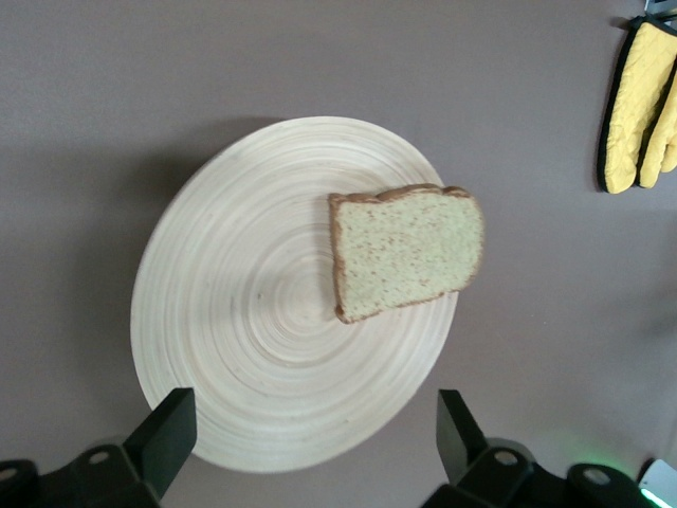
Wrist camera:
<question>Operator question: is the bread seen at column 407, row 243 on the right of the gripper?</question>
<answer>yes</answer>
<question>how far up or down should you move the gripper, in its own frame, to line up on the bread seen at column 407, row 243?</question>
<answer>2.3 inches up</answer>
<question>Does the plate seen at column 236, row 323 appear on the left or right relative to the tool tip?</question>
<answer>left</answer>
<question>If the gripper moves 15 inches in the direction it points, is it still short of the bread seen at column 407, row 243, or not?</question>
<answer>no</answer>
